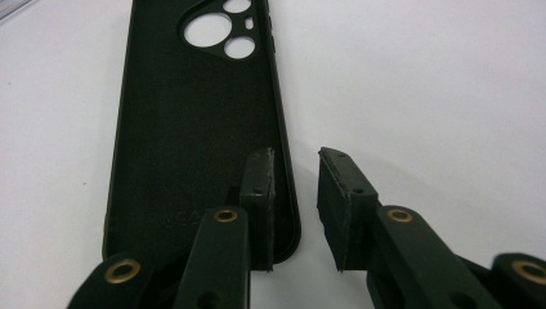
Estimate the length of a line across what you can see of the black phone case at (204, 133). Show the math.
True size ≈ 8.2 cm
Endpoints: (117, 133), (285, 133)
Size in pixels = 285 − 117 = 168 px
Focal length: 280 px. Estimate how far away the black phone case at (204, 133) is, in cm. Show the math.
Depth = focal length × true size / size in pixels = 280 × 8.2 / 168 = 13.7 cm
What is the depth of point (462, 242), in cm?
10.8
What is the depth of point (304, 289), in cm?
10.6
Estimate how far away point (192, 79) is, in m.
0.148
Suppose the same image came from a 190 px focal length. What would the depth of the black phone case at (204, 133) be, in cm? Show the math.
Depth = focal length × true size / size in pixels = 190 × 8.2 / 168 = 9.3 cm
